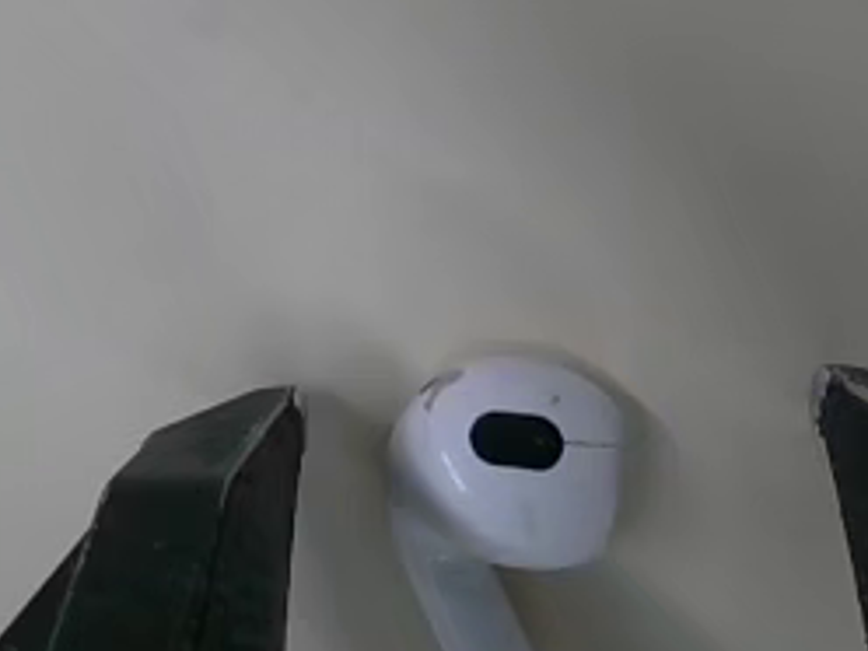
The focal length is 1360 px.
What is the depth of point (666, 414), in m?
0.102
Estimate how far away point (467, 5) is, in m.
0.099
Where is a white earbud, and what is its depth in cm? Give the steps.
Location: (505, 442)
Opposite edges: (404, 556), (596, 556)
Span in pixels = 596 − 404 = 192 px
True span ≈ 1.5 cm
Depth = focal length × true span / span in pixels = 1360 × 1.5 / 192 = 10.6 cm
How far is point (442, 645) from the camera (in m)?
0.104
